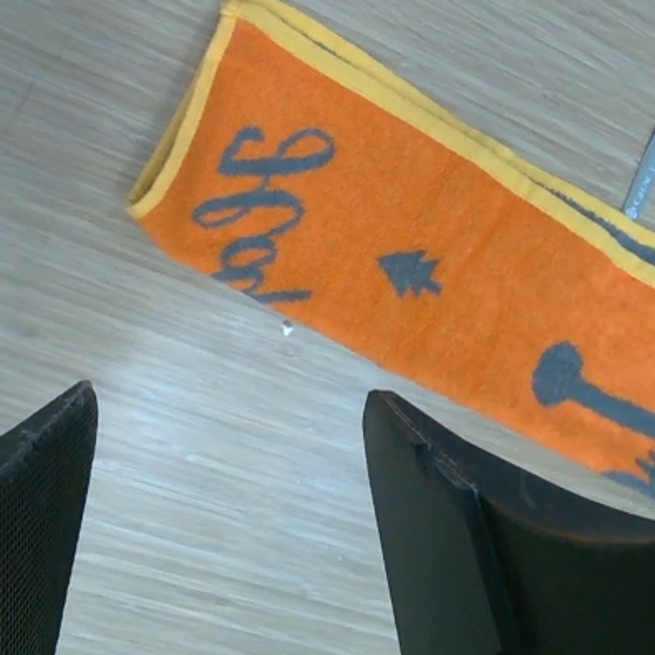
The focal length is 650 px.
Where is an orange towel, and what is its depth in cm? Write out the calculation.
Pixel: (309, 181)
Endpoints: (432, 389), (544, 173)
Size in the image = sqrt((544 - 432)^2 + (389 - 173)^2) = 243 px
Actual size: about 13.0 cm
Depth = focal length * actual size / size in the image = 650 * 13.0 / 243 = 34.8 cm
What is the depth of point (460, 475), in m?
0.092
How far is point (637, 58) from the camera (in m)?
0.344
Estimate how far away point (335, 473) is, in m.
0.353
